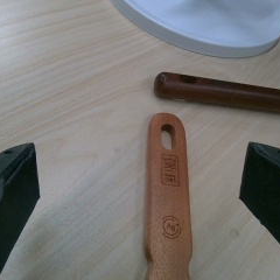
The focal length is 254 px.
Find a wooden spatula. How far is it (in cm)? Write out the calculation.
Position in the image: (168, 197)
Edge pixels: (147, 196), (188, 196)
Size in the image = 188 - 147 = 41 px
Real size ~ 2.4 cm
Distance = focal length * real size / size in the image = 254 * 2.4 / 41 = 14.9 cm
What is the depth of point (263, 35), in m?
0.247
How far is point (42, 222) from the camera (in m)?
0.133
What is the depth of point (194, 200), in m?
0.155
